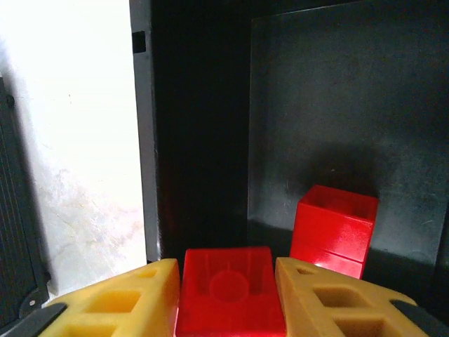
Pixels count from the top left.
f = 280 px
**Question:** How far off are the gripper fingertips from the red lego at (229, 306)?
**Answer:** 1.5 cm in a straight line.

